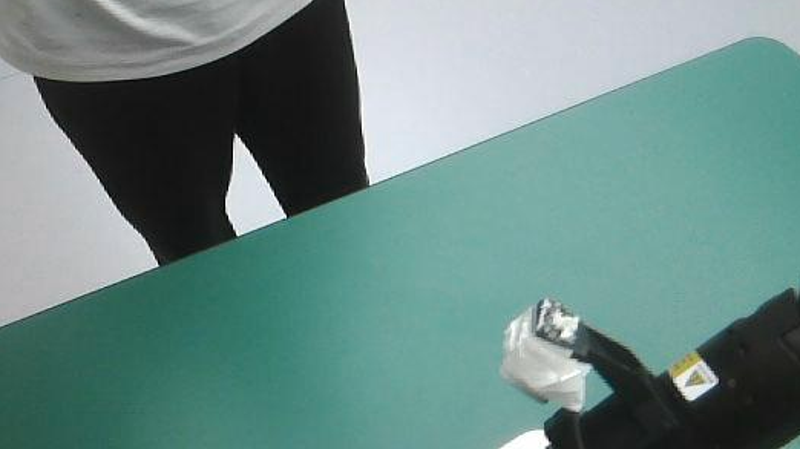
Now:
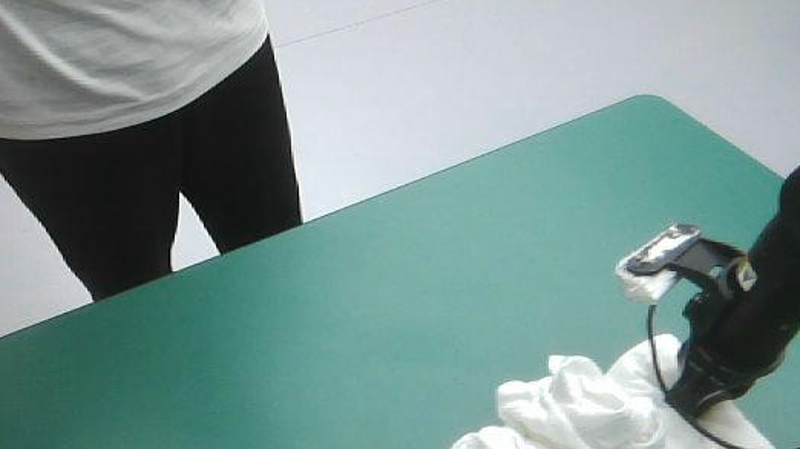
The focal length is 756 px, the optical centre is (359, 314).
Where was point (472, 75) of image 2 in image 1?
[538, 8]
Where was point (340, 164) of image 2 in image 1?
[397, 105]
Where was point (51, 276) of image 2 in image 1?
[104, 220]
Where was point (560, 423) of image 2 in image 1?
hidden
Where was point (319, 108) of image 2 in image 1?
[375, 44]
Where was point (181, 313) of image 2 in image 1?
[244, 281]
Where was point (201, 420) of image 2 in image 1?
[266, 398]
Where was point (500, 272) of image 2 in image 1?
[583, 242]
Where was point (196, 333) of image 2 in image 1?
[260, 303]
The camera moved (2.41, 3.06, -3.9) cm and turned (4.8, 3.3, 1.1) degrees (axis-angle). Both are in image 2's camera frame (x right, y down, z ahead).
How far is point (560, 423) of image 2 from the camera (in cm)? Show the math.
Match in image 1: hidden, so can't triangulate
Estimated depth ≈ 59.4 cm
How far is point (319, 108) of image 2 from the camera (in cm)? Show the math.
Match in image 1: (375, 44)
Lens distortion: small
Corrected for the turn = (375, 44) rotated by (-4.8, -3.3, -1.1) degrees = (327, 114)
Shift in x = 327 - 319 = 8 px, too small to triangulate
Estimated depth ≈ 236.5 cm
